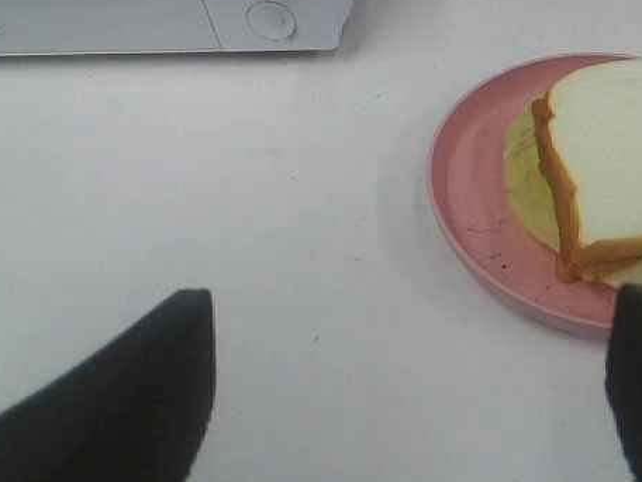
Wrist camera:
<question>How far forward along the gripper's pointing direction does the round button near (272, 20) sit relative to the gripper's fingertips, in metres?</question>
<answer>About 0.422 m, forward only.</answer>
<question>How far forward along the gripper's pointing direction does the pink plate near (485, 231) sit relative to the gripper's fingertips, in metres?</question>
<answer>About 0.281 m, forward only.</answer>
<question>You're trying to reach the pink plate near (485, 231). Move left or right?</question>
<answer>For the pink plate near (485, 231), it's right.</answer>
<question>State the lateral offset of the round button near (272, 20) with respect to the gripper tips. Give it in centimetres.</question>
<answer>Close to 9.3 cm to the left.</answer>
